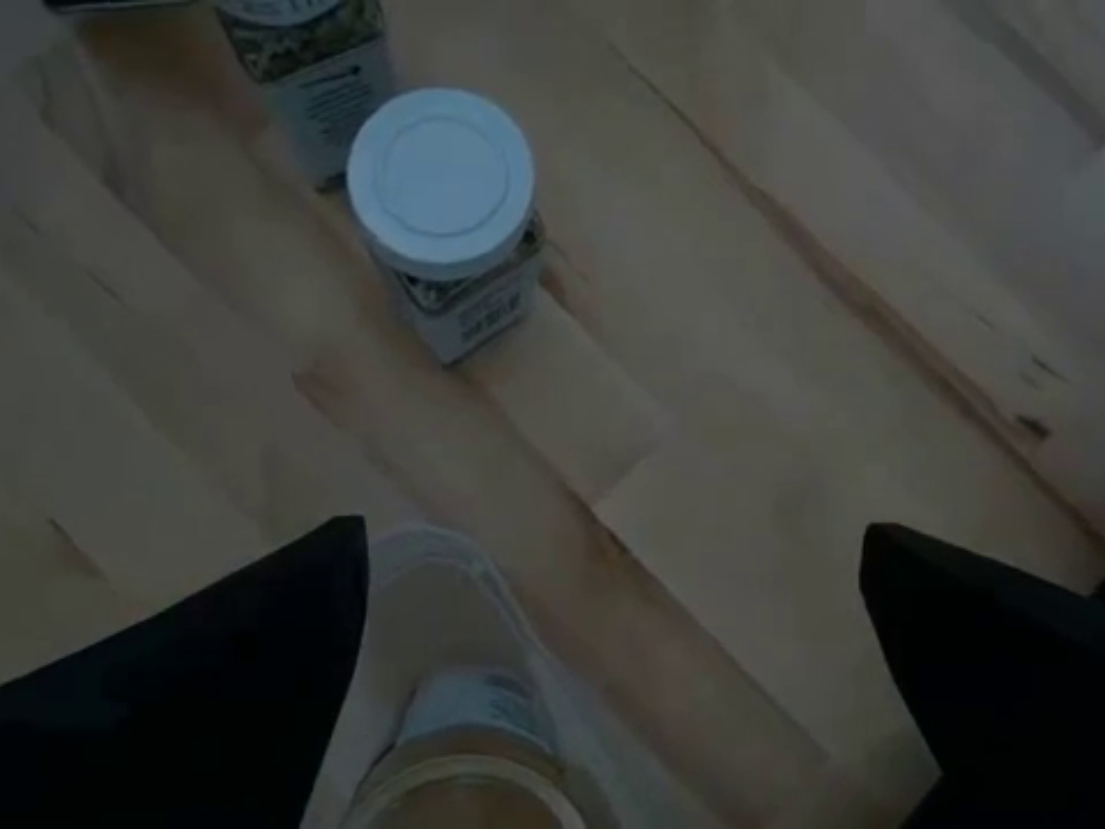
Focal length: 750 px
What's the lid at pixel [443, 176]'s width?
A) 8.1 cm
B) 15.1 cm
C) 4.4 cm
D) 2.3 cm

C

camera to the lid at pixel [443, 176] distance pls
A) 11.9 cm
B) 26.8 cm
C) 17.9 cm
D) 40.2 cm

C

